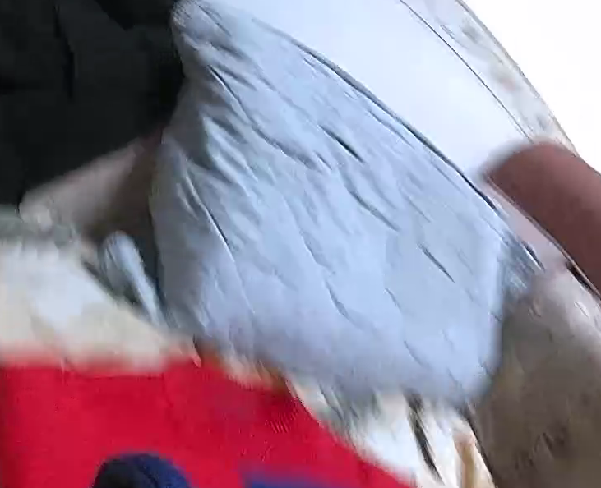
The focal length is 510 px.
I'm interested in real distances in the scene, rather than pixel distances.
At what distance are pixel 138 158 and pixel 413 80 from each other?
61.6 cm

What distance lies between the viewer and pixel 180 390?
377 millimetres

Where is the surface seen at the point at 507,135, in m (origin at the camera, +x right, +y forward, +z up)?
(0.473, 1.060, 0.263)

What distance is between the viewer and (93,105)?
0.452 metres

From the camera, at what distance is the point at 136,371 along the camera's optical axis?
1.188 ft

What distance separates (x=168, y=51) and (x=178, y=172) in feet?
0.584

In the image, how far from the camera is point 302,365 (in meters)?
0.509

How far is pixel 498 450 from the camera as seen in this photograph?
728 millimetres

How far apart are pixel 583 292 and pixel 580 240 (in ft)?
0.379

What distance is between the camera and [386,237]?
0.590 m

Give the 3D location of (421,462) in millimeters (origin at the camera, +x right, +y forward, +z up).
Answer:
(158, 561, -249)

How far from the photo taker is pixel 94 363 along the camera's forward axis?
0.344 m

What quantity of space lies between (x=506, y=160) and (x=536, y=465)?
2.110ft

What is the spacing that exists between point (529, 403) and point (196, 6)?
2.304ft

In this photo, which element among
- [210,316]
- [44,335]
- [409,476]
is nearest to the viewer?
[44,335]

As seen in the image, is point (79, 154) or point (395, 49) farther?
point (395, 49)

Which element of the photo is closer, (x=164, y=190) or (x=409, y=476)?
(x=164, y=190)

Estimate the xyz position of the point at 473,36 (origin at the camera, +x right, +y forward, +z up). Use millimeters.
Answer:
(366, 919, 428)

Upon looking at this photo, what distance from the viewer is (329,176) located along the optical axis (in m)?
0.534

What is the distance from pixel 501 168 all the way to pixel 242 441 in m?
0.911

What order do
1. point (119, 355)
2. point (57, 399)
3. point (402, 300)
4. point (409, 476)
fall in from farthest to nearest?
point (402, 300)
point (409, 476)
point (119, 355)
point (57, 399)

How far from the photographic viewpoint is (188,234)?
440 millimetres

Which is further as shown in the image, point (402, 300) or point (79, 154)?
point (402, 300)
